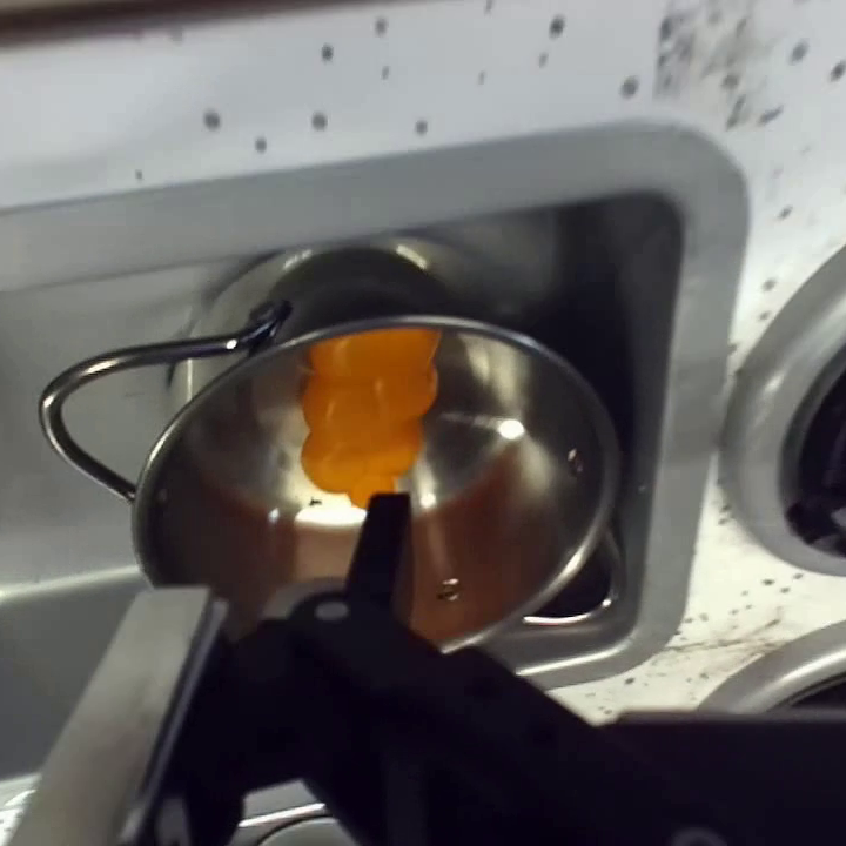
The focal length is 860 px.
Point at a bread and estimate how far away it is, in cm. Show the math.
Location: (370, 413)
Edge pixels: (302, 411), (423, 419)
Span in pixels = sqrt((423 - 302)**2 + (419 - 411)**2) = 121 px
Actual span ~ 3.3 cm
Depth = focal length * actual span / span in pixels = 860 * 3.3 / 121 = 23.5 cm
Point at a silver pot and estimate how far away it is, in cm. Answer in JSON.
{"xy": [550, 518], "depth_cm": 25.7}
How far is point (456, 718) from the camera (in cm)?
8.6
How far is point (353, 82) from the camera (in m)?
0.154
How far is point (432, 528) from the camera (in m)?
0.268
